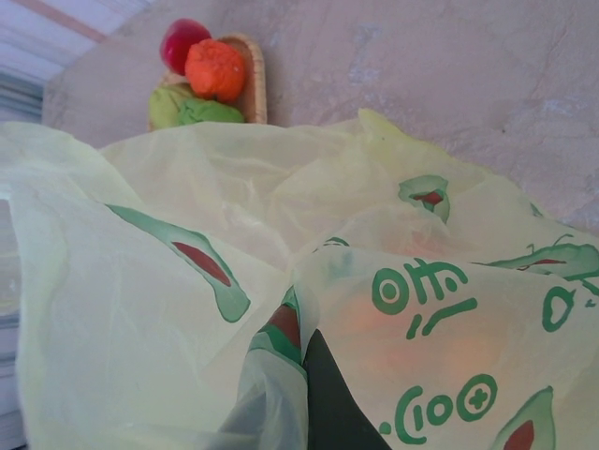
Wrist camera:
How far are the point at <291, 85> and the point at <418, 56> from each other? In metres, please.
0.132
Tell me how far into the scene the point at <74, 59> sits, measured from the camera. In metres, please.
0.692
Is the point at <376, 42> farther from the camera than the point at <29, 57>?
nope
